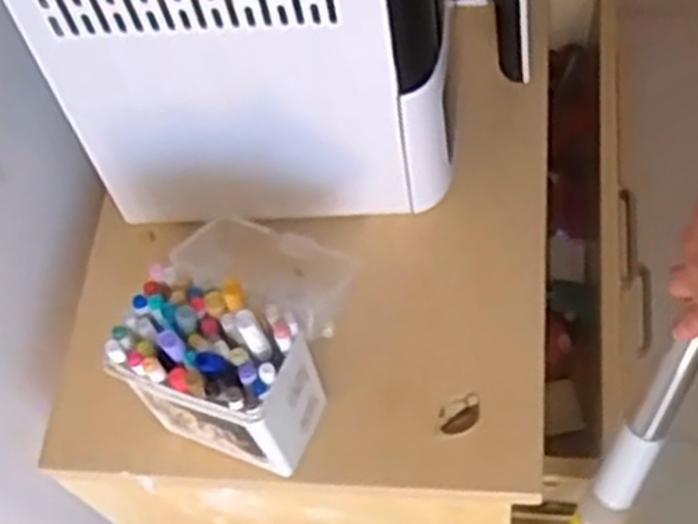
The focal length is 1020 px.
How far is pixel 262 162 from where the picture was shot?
2.368 ft

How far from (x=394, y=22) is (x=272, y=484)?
0.325 m

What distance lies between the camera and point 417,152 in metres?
0.700

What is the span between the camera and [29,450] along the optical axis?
2.668ft

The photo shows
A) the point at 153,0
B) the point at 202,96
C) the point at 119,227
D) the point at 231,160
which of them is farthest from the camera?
the point at 119,227

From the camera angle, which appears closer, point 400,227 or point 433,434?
point 433,434

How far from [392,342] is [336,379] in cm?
5.0

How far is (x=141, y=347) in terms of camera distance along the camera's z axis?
0.621 metres

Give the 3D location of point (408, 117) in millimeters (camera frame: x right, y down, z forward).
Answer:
(39, -94, 666)

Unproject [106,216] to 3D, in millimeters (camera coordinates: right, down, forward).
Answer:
(-186, -35, 802)

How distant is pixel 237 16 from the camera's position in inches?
23.21

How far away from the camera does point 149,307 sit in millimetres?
624

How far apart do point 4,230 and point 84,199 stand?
75 millimetres

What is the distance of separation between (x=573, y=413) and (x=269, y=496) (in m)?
0.260

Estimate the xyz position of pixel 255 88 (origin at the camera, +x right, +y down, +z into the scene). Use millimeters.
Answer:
(-58, -109, 647)

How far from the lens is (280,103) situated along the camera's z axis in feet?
2.164

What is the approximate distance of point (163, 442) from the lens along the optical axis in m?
0.740

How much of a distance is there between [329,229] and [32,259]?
0.762 feet

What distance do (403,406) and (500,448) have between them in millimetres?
74

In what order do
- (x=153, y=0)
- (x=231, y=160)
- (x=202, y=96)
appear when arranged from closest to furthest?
(x=153, y=0)
(x=202, y=96)
(x=231, y=160)

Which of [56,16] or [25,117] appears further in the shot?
[25,117]

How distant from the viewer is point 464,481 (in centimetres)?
69.3

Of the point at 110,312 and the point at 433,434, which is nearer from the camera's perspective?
the point at 433,434
